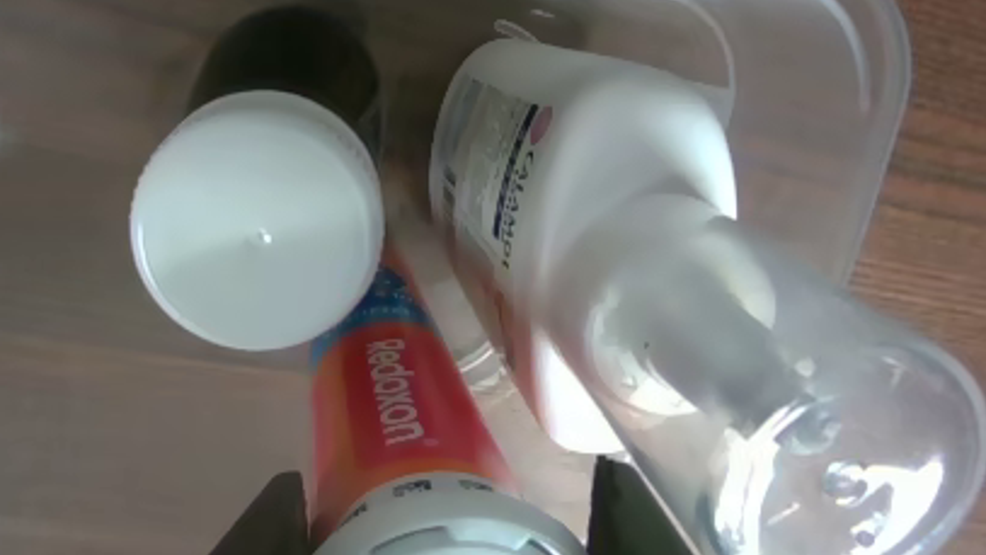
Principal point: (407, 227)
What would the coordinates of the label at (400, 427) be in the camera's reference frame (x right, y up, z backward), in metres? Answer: (-0.001, -0.025, -0.097)
